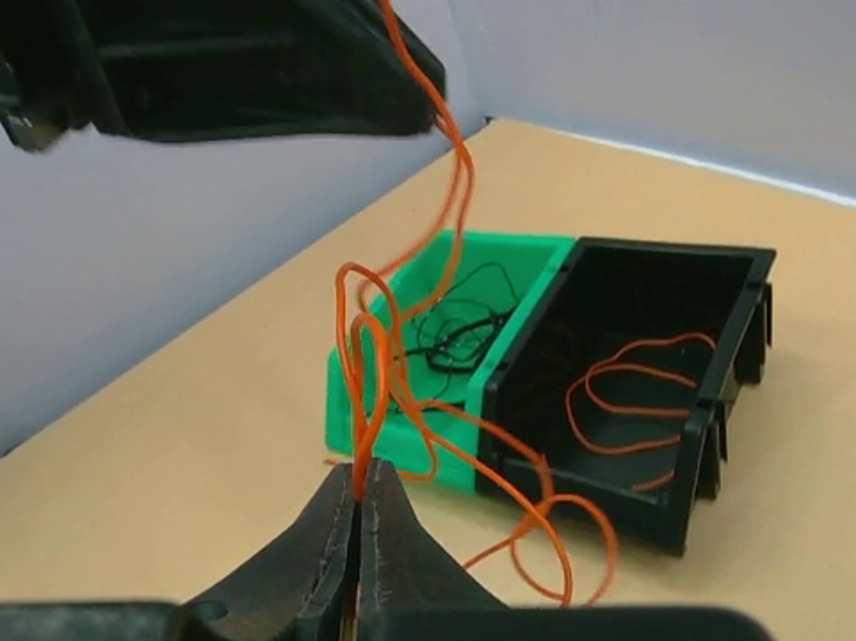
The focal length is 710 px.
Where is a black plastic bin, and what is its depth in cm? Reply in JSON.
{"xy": [621, 292], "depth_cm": 46.7}
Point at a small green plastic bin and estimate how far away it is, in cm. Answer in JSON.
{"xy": [506, 271], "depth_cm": 50.4}
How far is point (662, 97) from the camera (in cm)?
60.3
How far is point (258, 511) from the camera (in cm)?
50.5
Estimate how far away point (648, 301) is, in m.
0.461
